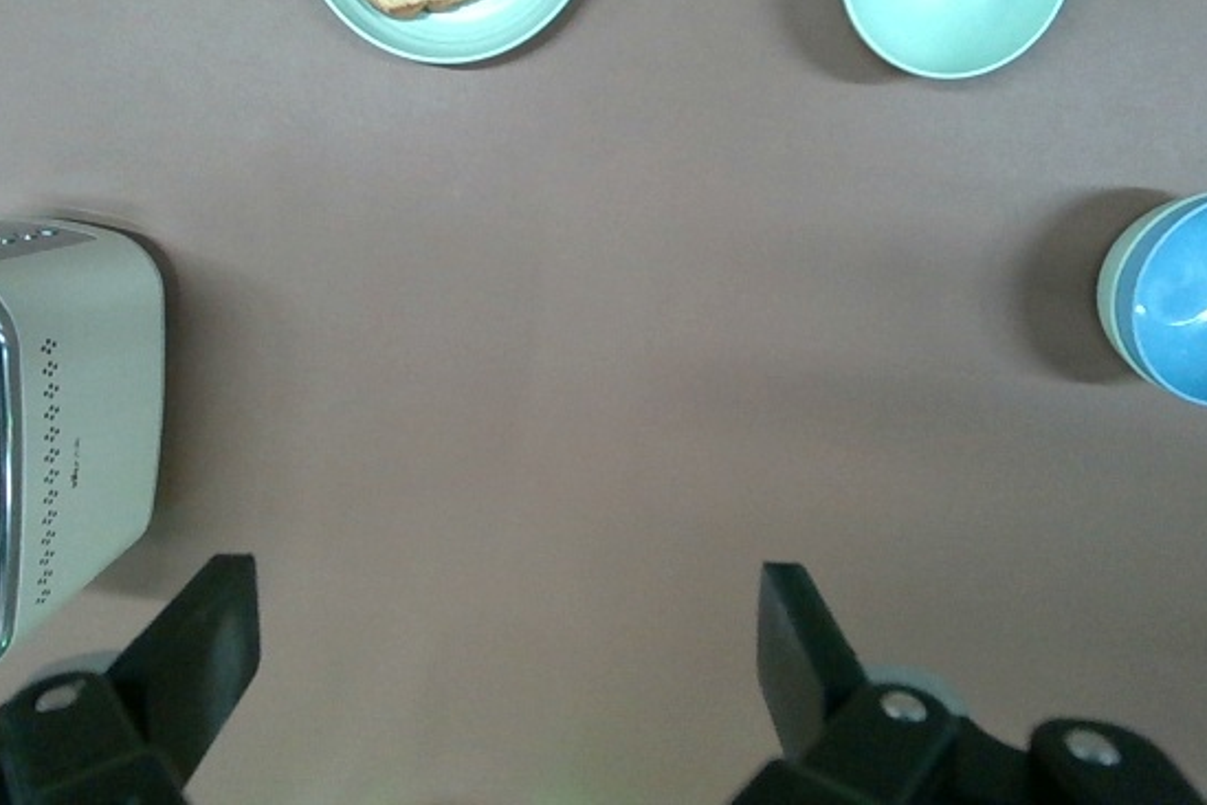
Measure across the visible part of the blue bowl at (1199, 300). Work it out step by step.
Real span: about 12.0 cm
Edges: (1177, 201), (1177, 397)
Span in pixels = 397 - 201 = 196 px
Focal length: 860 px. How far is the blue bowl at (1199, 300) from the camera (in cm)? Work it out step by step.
Depth = focal length * real span / span in pixels = 860 * 12.0 / 196 = 52.7 cm
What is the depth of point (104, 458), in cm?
55.0
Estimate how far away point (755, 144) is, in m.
0.579
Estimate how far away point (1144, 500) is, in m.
0.600
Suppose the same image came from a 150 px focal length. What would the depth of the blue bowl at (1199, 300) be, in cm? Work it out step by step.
Depth = focal length * real span / span in pixels = 150 * 12.0 / 196 = 9.2 cm
